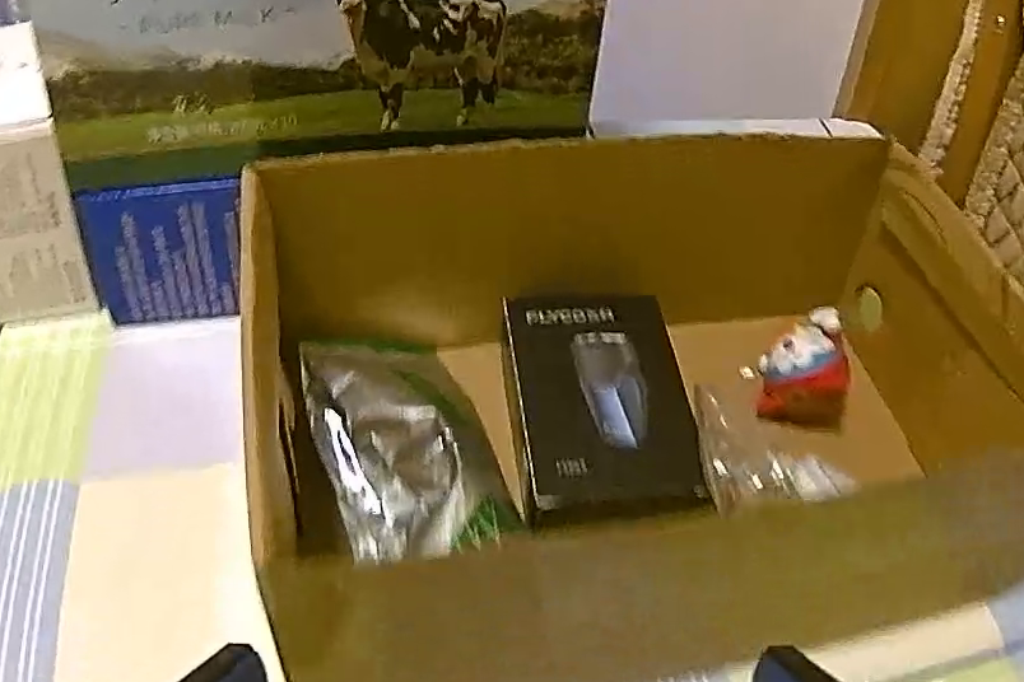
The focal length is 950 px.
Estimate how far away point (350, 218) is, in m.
0.430
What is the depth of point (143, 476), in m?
0.443
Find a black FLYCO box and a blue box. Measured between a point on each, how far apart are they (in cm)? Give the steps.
Black FLYCO box: pixel (599, 396), depth ≈ 43.7 cm
Blue box: pixel (159, 246), depth ≈ 47.3 cm
Offset across the image ≈ 24.1 cm
Depth offset = 47.3 − 43.7 = 3.6 cm
Distance = √(offset across the image² + depth offset²) = √(24.1² + 3.6²) = 24.4 cm
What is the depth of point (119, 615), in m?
0.393
